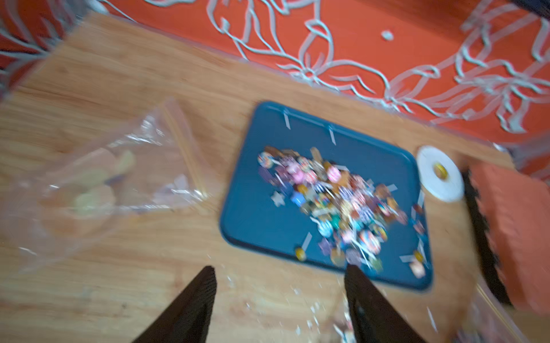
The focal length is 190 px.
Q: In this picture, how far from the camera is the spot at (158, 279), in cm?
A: 25.2
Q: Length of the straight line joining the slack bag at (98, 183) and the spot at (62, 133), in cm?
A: 9.7
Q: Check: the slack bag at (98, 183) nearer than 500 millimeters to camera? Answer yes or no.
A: yes
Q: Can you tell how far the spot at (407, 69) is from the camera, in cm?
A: 43.8
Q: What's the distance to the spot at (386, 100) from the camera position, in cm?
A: 51.4
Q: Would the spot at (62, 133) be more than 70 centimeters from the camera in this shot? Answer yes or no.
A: no
